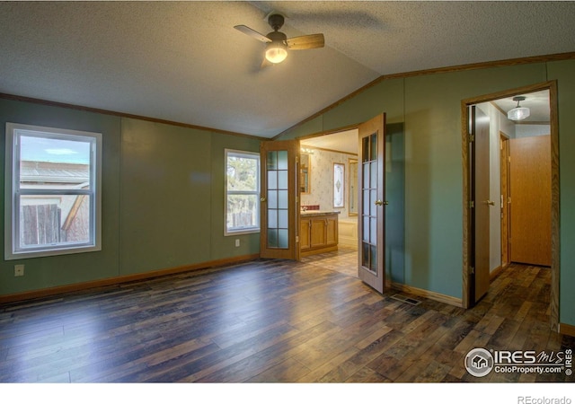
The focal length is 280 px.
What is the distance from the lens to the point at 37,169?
329 cm

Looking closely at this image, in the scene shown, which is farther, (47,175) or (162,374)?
(47,175)

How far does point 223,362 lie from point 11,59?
3224mm

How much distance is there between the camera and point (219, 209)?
4754 mm

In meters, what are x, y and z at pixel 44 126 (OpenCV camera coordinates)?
(-2.85, -0.89, 3.25)

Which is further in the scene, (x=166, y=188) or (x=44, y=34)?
(x=166, y=188)

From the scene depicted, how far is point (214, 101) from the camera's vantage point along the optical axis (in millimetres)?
3760

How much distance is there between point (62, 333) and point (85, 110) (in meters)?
2.61

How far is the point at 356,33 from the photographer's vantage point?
2.57 metres

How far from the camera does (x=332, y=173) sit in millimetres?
6891

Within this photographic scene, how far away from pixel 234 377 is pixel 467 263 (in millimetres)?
2596

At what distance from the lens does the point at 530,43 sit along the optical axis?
7.68 feet

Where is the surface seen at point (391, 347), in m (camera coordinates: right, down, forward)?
(0.81, 1.14, 2.15)

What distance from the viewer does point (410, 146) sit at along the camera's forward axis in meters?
3.42

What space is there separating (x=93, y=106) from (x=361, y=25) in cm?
329

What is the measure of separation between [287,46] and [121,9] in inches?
51.3

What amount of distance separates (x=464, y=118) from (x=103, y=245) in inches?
181

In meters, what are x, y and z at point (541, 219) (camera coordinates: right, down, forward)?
(4.18, 0.29, 4.55)

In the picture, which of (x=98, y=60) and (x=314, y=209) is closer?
(x=98, y=60)

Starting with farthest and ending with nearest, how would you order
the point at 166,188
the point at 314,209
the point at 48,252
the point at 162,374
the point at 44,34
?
the point at 314,209 → the point at 166,188 → the point at 48,252 → the point at 44,34 → the point at 162,374

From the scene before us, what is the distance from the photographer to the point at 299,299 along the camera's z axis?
10.4ft

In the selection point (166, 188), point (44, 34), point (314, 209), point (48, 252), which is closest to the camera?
point (44, 34)

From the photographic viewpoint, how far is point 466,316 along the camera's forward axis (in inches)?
108
